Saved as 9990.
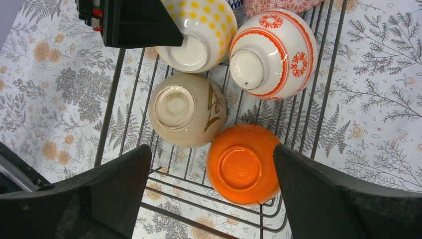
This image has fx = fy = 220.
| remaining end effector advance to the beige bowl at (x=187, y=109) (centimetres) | 10.8 |
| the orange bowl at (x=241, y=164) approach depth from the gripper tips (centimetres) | 4.7 |
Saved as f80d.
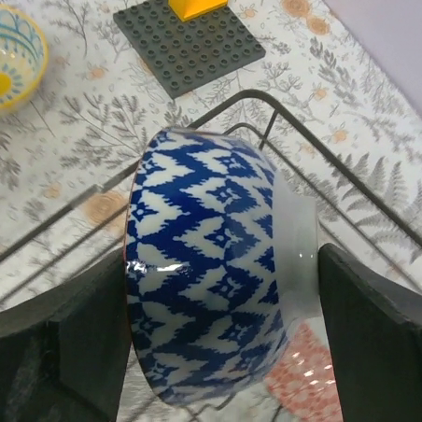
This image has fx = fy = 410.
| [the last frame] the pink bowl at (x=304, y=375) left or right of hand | right |
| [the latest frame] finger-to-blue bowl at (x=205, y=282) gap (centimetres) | 3.4 |
